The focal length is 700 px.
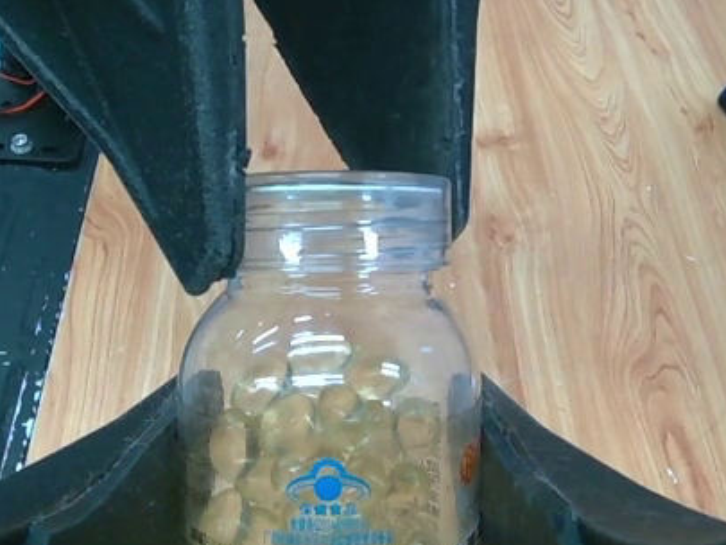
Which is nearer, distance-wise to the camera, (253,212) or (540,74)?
(253,212)

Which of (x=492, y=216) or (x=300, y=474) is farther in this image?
(x=492, y=216)

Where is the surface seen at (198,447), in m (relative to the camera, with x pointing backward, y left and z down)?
(-0.101, 0.024, 0.026)

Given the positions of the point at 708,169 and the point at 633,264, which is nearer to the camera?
the point at 633,264

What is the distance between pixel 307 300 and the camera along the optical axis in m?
0.099

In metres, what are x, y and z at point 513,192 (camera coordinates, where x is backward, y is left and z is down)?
(-0.500, -0.108, -0.057)

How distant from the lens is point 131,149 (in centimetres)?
11.0

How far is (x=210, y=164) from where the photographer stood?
0.323 feet

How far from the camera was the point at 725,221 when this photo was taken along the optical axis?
507mm

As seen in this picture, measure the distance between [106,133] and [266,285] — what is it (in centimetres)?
3.8

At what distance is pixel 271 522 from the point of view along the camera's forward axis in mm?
94

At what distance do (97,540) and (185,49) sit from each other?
63 mm

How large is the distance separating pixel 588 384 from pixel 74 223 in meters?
0.334

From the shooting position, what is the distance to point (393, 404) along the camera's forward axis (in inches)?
3.77

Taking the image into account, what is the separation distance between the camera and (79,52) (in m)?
0.113

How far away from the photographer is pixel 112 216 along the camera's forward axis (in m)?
0.449

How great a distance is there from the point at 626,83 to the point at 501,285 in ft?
0.822

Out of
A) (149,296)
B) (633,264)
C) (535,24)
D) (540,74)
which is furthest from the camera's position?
(535,24)

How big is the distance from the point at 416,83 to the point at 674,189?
18.08 inches

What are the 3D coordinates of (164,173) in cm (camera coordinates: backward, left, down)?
(-10.4, 3.0, -1.5)

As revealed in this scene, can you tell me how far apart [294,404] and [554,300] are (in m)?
0.380

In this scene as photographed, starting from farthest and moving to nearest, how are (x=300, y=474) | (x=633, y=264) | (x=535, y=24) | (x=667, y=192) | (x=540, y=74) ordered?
1. (x=535, y=24)
2. (x=540, y=74)
3. (x=667, y=192)
4. (x=633, y=264)
5. (x=300, y=474)

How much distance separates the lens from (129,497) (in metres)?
0.092
